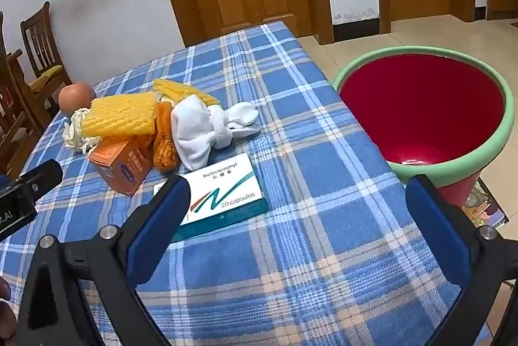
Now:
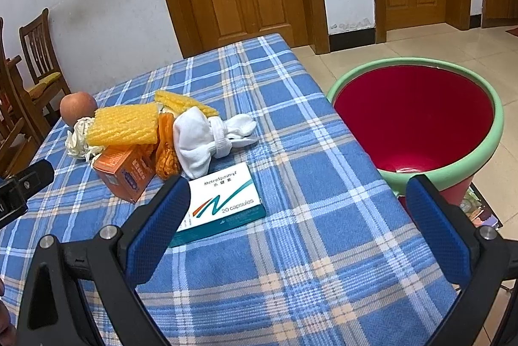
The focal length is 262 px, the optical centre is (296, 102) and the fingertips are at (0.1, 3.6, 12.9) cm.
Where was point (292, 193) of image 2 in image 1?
[295, 186]
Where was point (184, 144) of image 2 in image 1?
[182, 134]
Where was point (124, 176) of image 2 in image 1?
[120, 169]
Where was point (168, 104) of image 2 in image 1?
[166, 93]
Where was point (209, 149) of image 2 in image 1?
[208, 139]
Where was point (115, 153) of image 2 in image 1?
[111, 144]
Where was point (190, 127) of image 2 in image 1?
[188, 117]
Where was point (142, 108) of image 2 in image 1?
[139, 97]
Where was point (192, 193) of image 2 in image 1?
[191, 188]
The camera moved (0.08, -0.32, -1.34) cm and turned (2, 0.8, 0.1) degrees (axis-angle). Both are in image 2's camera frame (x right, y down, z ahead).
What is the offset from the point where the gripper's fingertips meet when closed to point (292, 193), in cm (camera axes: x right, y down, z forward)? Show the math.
Same point in image 1: (295, 186)
Lens distortion: small
Without the rotation = (295, 186) rotated by (-2, -0.8, -0.1) degrees = (291, 196)
Disparity in y = 196 − 193 = 3 px, too small to triangulate
Estimated depth ≈ 20.7 cm
Right of the camera ≈ -0.4 cm
Down from the camera ≈ 7.5 cm
From the fingertips = (right, down, depth) − fingertips = (-0.4, 7.5, 20.7) − (0.1, 3.6, 12.9) = (-0.5, 3.9, 7.8) cm
Between the fingers? no
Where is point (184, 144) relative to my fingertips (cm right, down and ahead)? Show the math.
Same point in image 1: (182, 134)
Lens distortion: small
Without the rotation = (182, 134) rotated by (-2, -0.8, -0.1) degrees = (177, 144)
Disparity in x = 177 − 184 = -7 px, too small to triangulate
Estimated depth ≈ 22.2 cm
Right of the camera ≈ -10.2 cm
Down from the camera ≈ 3.9 cm
From the fingertips = (right, down, depth) − fingertips = (-10.2, 3.9, 22.2) − (0.1, 3.6, 12.9) = (-10.3, 0.3, 9.3) cm
Between the fingers? no
